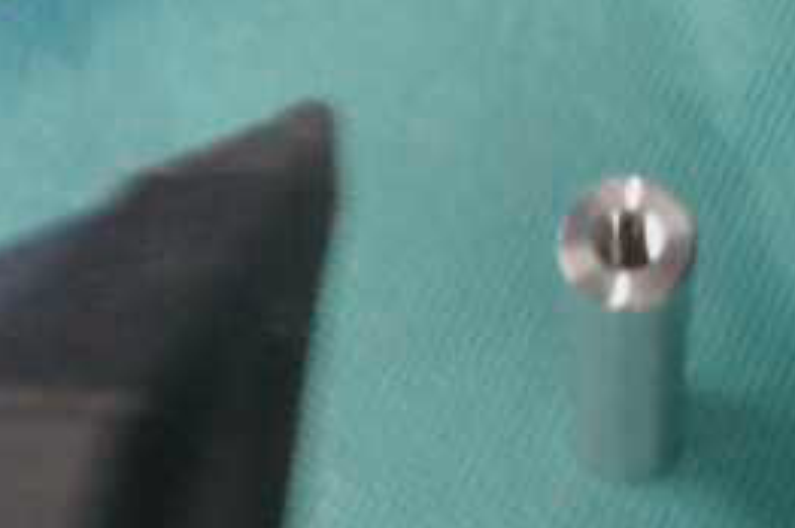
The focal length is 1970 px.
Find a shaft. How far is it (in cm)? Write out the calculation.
Location: (623, 329)
Edges: (571, 329), (684, 329)
Size in pixels = 684 - 571 = 113 px
True size ~ 1.0 cm
Distance = focal length * true size / size in pixels = 1970 * 1.0 / 113 = 17.4 cm
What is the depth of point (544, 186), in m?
0.22
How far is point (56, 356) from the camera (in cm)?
10.2
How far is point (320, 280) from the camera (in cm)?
15.2
